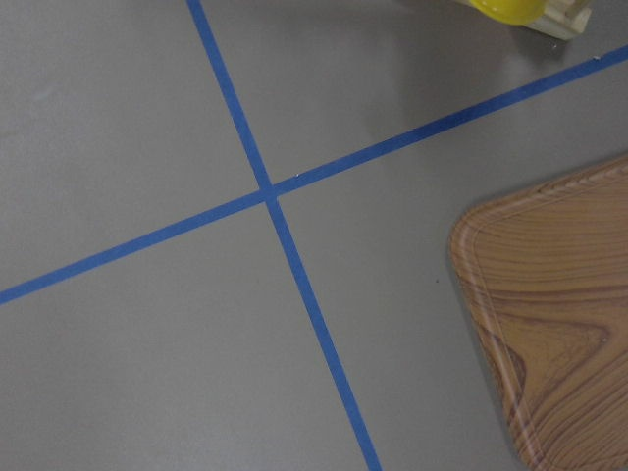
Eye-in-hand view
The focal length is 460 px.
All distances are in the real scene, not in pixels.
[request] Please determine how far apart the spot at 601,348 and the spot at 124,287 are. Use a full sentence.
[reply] Measured in 3D, the distance from the spot at 601,348 to the spot at 124,287 is 36.3 cm.
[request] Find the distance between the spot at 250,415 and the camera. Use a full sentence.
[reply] The distance from the camera to the spot at 250,415 is 36.2 cm.
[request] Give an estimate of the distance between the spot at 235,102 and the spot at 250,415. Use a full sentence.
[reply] Taking depth into account, the spot at 235,102 and the spot at 250,415 are 24.7 cm apart.
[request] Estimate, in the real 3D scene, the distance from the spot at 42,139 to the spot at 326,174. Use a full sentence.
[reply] The real-world distance between the spot at 42,139 and the spot at 326,174 is approximately 23.1 cm.
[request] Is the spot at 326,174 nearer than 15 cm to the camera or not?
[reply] No
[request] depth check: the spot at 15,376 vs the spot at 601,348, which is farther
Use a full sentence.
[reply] In this photo, of the spot at 15,376 and the spot at 601,348, the more distant one is the spot at 15,376.
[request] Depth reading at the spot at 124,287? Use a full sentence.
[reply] From the lens, the spot at 124,287 is about 36.6 cm away.
